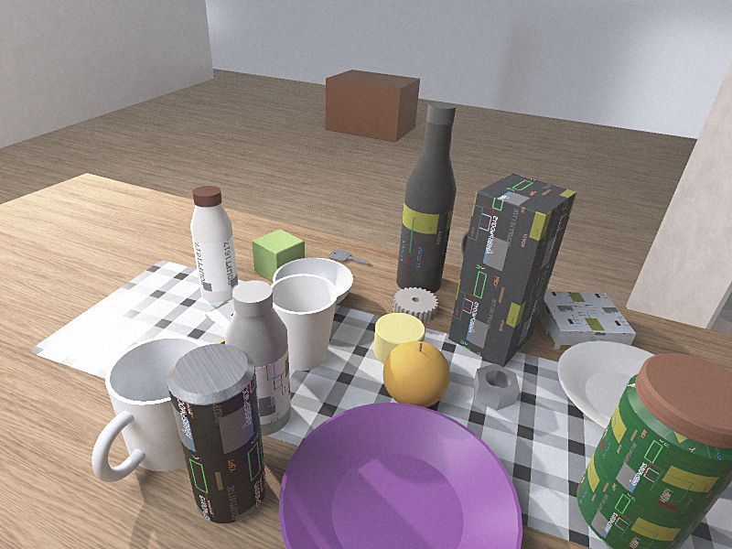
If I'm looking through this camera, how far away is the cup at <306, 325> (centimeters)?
44.5
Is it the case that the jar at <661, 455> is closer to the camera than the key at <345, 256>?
Yes
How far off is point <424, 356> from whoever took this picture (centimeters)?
42.9
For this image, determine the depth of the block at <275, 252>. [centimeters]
59.3
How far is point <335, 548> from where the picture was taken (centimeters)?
33.2
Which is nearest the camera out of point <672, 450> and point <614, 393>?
point <672, 450>
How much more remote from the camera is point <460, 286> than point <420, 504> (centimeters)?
13.4
